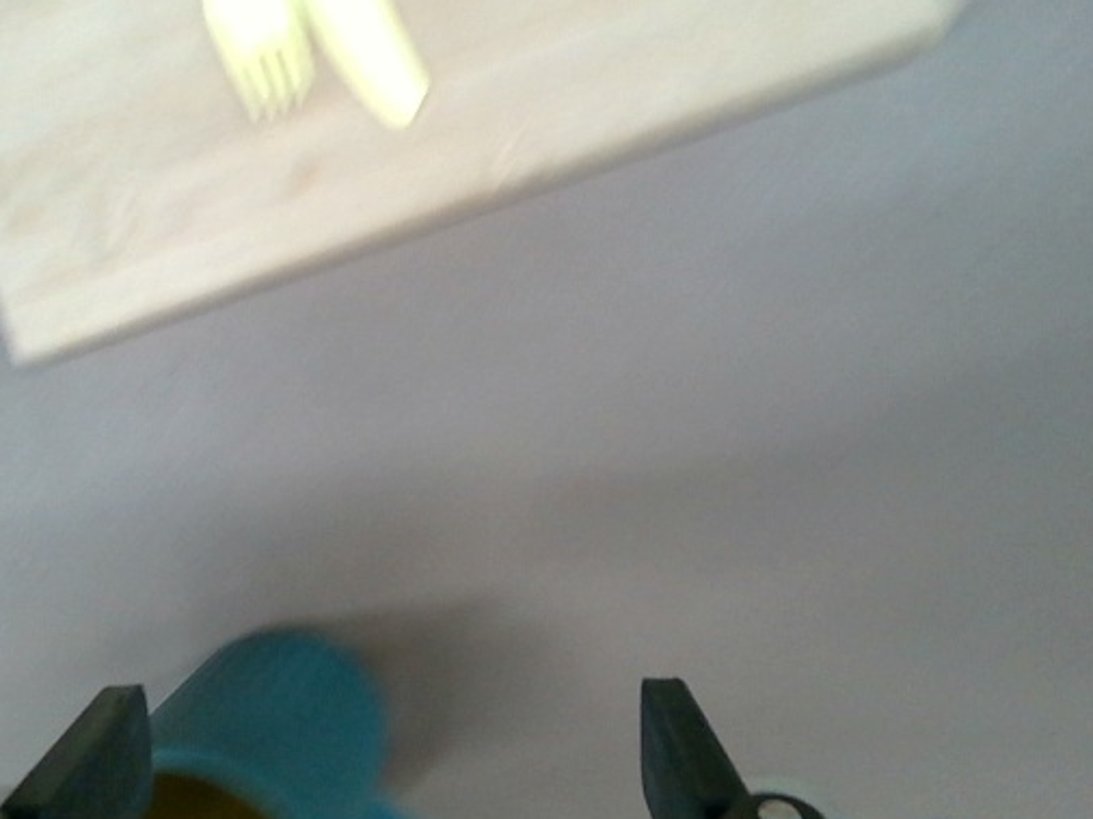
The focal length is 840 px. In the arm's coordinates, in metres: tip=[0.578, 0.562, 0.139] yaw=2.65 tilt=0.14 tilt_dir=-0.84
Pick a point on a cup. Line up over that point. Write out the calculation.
Cup: at (271, 740)
Spot straight below the gripper: (469, 535)
Offset right in the picture ≈ -0.054 m
Offset up in the picture ≈ -0.048 m
Picture right, in the arm's axes = (cos(yaw), sin(yaw)) = (cos(2.65), sin(2.65)) = (-0.882, 0.472)
Picture up, in the arm's axes = (-sin(yaw), cos(yaw)) = (-0.472, -0.882)
Move = offset right * picture right + offset up * picture up = -0.054 * (-0.882, 0.472) + (-0.048) * (-0.472, -0.882) = (0.070, 0.017) m
Goal = tip + move = (0.578, 0.562) + (0.070, 0.017) = (0.648, 0.579) m
Distance to move = sqrt(0.070^2 + 0.017^2) = 0.072 m
Lined up already (within 0.02 m)? 0.072 >= 0.02, so no
